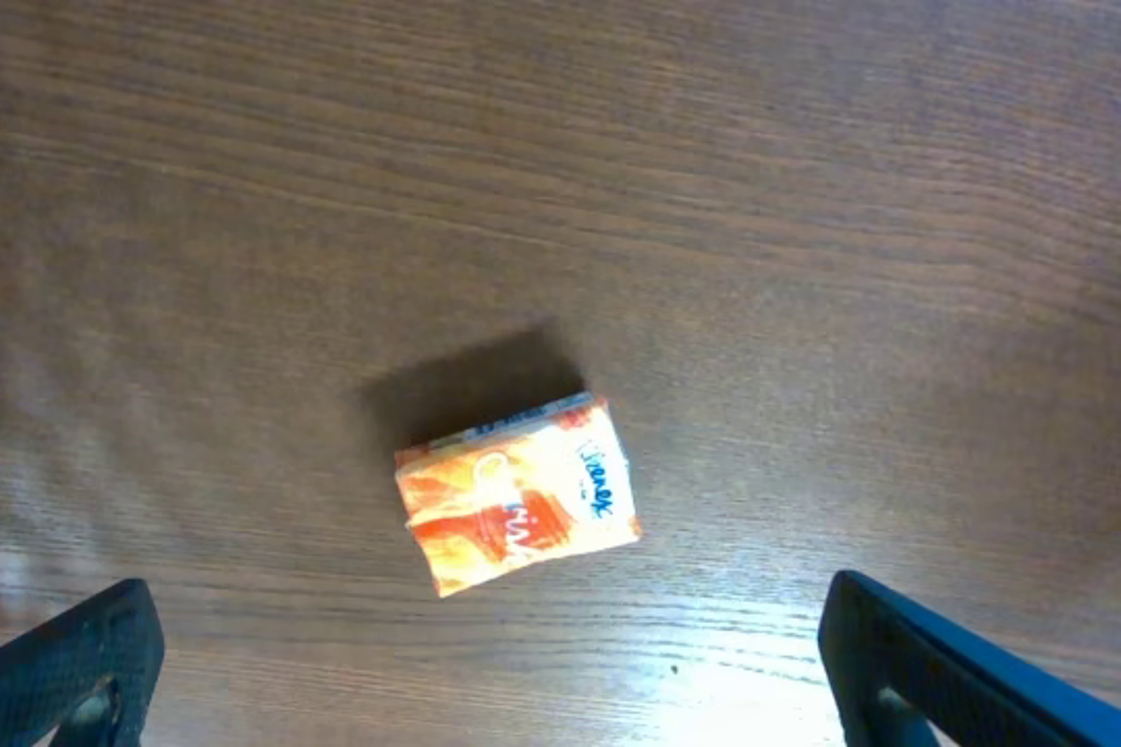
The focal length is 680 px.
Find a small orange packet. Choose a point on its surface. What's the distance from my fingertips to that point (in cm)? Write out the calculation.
Where the fingertips would meet: pixel (488, 612), depth ≈ 9.5 cm
Small orange packet: pixel (515, 486), depth ≈ 22.7 cm
Forward = object depth − fingertip depth = 22.7 − 9.5 = 13.2 cm
Right of the fingertips ≈ 0.8 cm
Down from the fingertips ≈ 0.4 cm
Straight-line distance = √(forward² + right² + down²) = √(13.2² + 0.8² + 0.4²) = 13.2 cm
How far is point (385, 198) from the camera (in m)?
0.234
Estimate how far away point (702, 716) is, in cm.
28.2
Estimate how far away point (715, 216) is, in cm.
24.1
